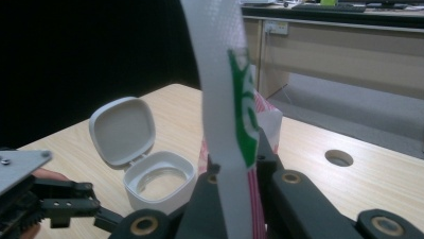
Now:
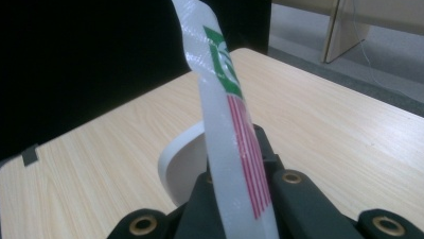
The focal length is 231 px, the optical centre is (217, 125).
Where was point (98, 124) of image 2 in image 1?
[38, 145]
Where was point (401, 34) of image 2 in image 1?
[313, 80]
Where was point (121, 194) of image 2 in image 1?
hidden
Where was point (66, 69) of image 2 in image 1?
[4, 103]
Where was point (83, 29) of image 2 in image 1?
[26, 67]
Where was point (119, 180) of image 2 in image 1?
hidden
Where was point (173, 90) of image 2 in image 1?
hidden
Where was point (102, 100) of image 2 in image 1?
[42, 134]
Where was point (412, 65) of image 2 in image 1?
[323, 102]
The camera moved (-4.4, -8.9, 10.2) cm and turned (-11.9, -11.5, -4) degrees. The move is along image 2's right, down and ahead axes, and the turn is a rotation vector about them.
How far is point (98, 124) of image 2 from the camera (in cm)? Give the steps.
In image 1: (38, 145)
Lens distortion: small
Without the rotation = (38, 145) rotated by (11.9, 11.5, 4) degrees = (103, 88)
Parallax in y = 88 - 124 = -36 px
Pixels from centre = 88 - 125 = -37 px
Depth = (focal length * move down - pixels from centre * move ahead) / parallax = (231 * (-8.9) - (-37) * 10.2) / (-36) = (-2055.9 - (-377.4)) / (-36) = -1678.5 / (-36) = 46.6 cm
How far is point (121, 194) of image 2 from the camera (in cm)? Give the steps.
In image 1: hidden, so can't triangulate
Estimated depth: about 33.6 cm
